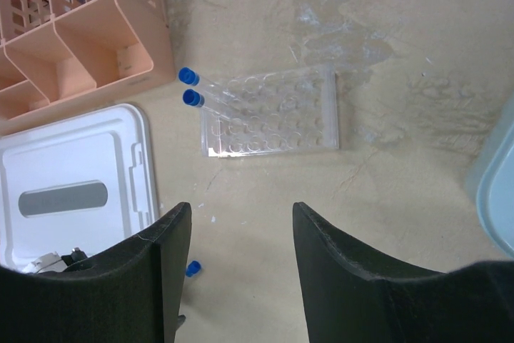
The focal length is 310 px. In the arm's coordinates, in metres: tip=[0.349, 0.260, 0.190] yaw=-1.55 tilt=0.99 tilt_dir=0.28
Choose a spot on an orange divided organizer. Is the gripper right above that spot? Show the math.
Orange divided organizer: at (40, 58)
Going straight down, the gripper lands at: (307, 199)
Offset right in the image ≈ -0.317 m
Offset up in the image ≈ 0.174 m
Image right, in the arm's axes = (cos(yaw), sin(yaw)) = (cos(-1.55), sin(-1.55)) = (0.021, -1.000)
Image up, in the arm's axes = (-sin(yaw), cos(yaw)) = (1.000, 0.021)
Move = offset right * image right + offset up * image up = -0.317 * (0.021, -1.000) + 0.174 * (1.000, 0.021) = (0.167, 0.321) m
Target = tip + move = (0.349, 0.260) + (0.167, 0.321) = (0.516, 0.581) m
Length of the move = sqrt(0.167^2 + 0.321^2) = 0.362 m
Lined up (within 0.02 m)? 0.362 >= 0.02, so no
